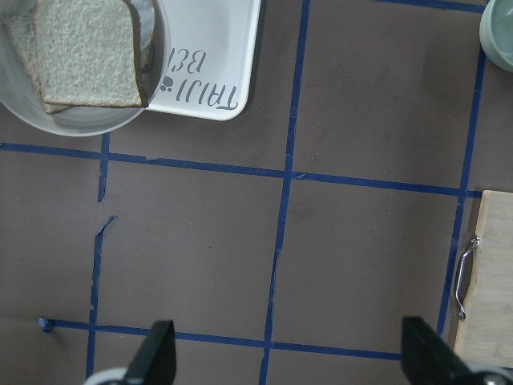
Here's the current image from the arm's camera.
Q1. tool tip to the bread near column 88, row 39, distance please
(Unit: millimeters) Use a full sentence.
A1. The bread near column 88, row 39 sits 315 mm from the gripper's fingertips.

